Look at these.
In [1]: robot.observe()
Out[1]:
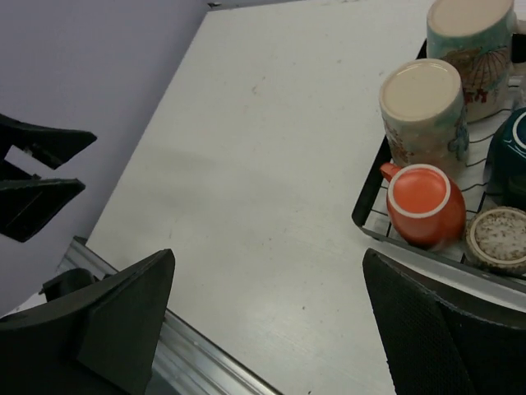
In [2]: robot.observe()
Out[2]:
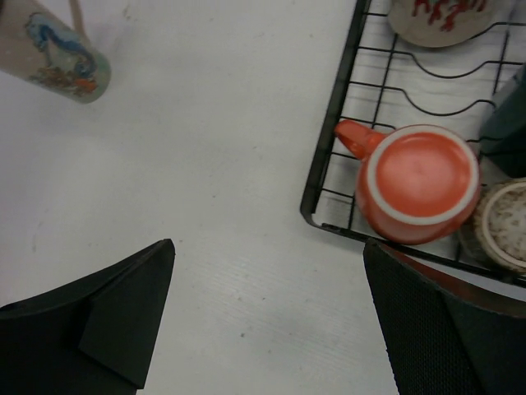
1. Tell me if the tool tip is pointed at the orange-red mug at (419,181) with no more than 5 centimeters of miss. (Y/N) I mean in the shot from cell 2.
N
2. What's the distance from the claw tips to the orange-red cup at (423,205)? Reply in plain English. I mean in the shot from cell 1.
21.7 centimeters in a straight line.
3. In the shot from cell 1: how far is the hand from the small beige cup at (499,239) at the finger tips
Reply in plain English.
My estimate: 28.9 centimeters.
